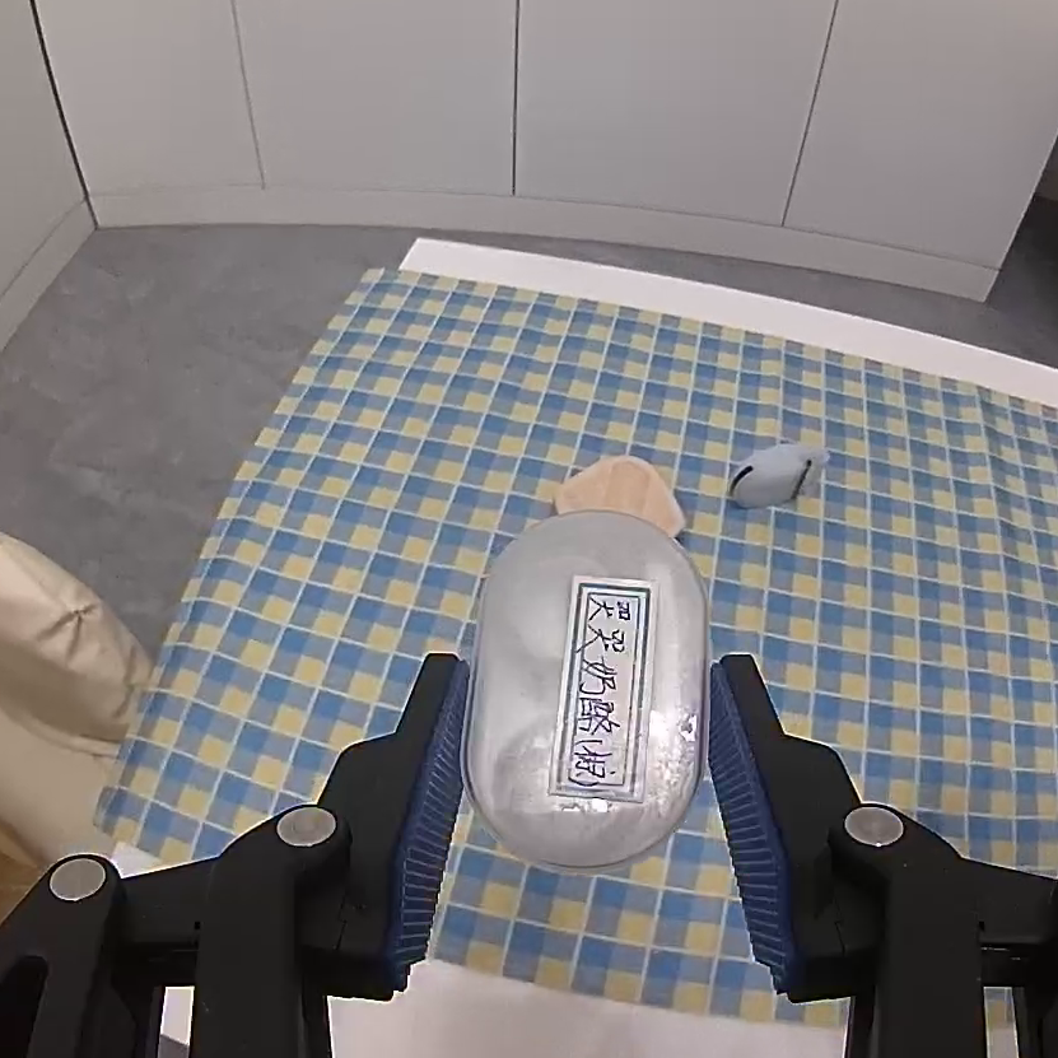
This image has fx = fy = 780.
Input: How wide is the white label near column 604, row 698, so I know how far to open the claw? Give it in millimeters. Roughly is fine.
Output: 13 mm.
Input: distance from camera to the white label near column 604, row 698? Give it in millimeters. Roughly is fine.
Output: 113 mm.
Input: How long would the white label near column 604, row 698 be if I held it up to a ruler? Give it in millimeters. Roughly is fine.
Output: 33 mm.
